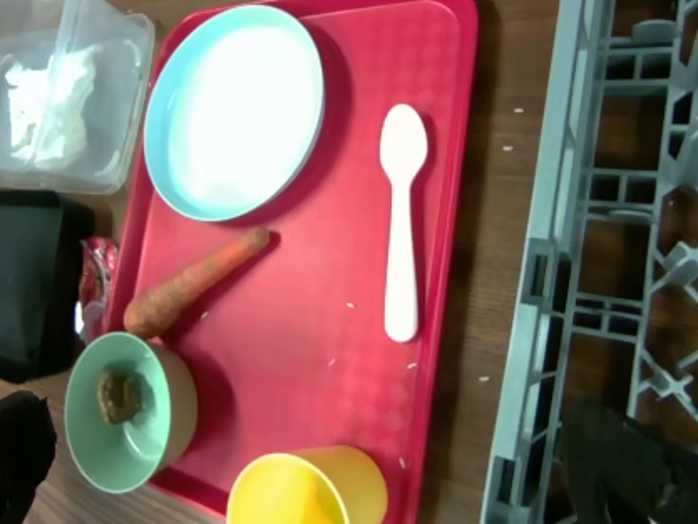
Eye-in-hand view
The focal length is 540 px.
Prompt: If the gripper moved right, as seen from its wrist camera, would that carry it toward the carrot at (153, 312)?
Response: no

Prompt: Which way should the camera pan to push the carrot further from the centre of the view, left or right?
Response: right

